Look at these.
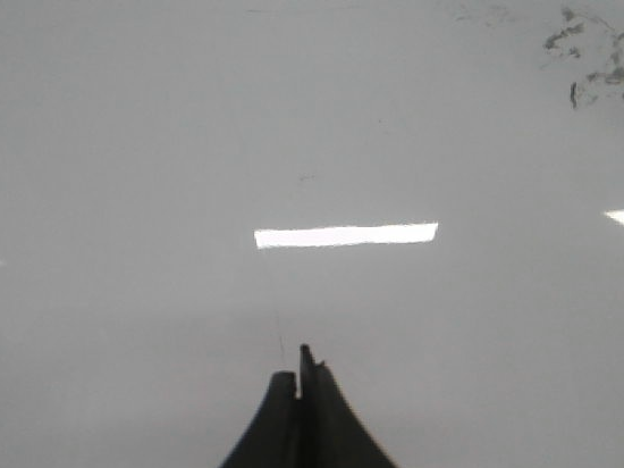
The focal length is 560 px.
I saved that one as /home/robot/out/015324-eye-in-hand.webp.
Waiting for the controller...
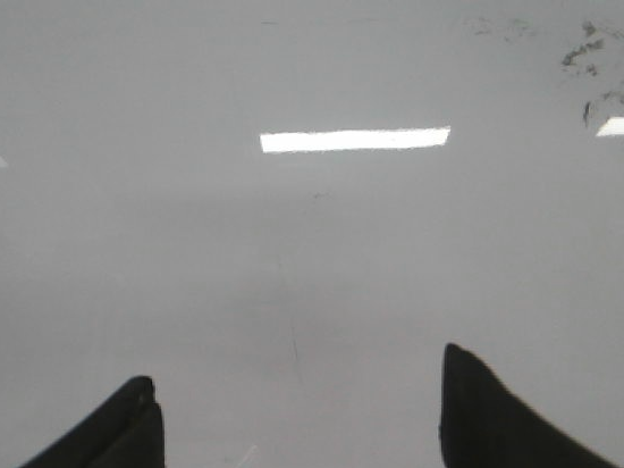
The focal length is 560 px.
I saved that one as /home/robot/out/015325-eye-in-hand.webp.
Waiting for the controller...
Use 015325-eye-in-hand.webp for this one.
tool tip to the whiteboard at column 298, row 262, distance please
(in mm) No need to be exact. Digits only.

218

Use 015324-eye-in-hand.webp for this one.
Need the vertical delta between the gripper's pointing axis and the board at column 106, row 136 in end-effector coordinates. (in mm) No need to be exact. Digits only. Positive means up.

24

